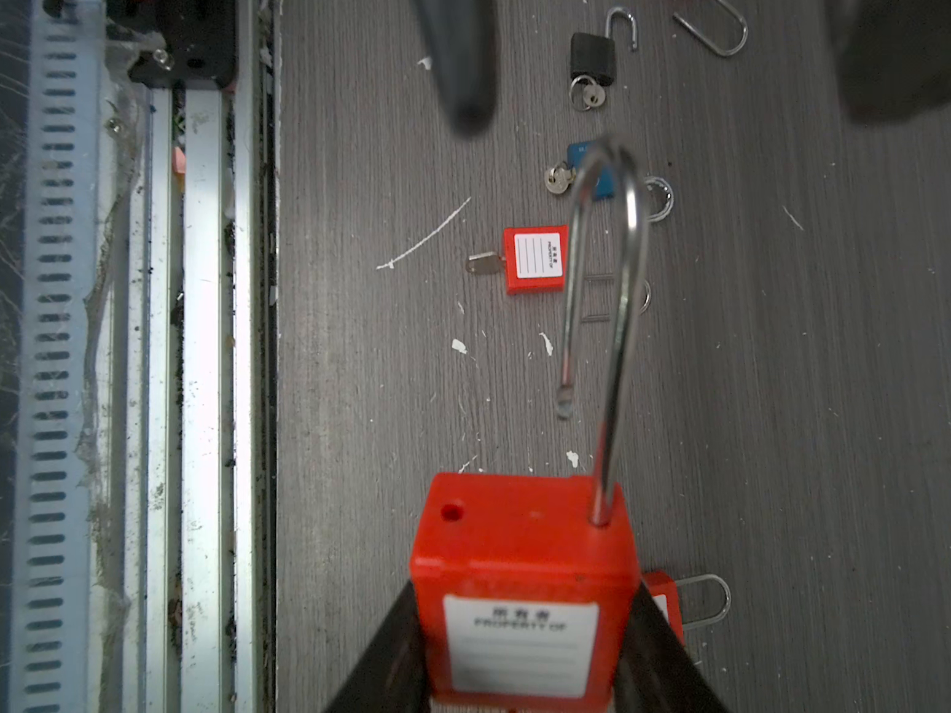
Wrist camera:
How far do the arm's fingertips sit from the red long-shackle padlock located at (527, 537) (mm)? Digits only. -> 28
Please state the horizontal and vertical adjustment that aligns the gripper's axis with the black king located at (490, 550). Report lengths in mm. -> Not in frame
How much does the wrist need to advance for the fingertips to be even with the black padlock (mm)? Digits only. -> 290
